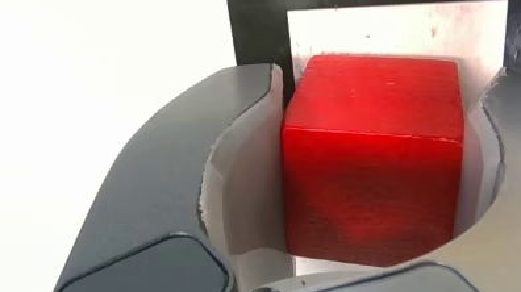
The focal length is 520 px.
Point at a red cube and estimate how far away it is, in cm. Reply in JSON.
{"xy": [374, 124], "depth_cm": 11.4}
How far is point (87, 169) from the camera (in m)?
0.19
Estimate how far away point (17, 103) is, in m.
0.19
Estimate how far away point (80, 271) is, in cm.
7.2
